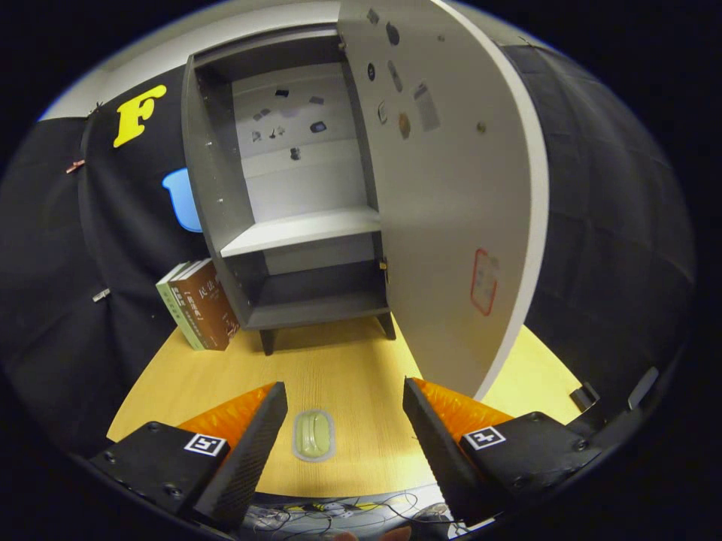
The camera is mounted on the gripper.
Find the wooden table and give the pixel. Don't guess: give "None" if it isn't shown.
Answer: (337, 376)
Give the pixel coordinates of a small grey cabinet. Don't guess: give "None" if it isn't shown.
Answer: (299, 233)
